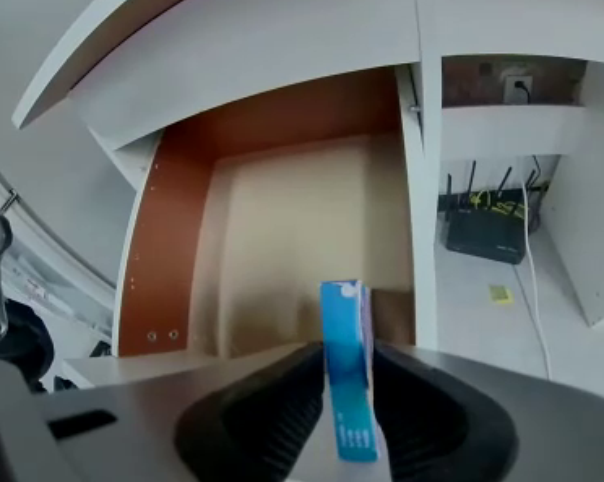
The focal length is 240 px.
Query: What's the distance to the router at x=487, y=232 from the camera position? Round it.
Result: 62cm
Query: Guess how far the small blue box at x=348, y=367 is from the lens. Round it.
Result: 10cm
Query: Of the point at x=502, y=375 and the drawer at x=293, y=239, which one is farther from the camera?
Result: the drawer at x=293, y=239
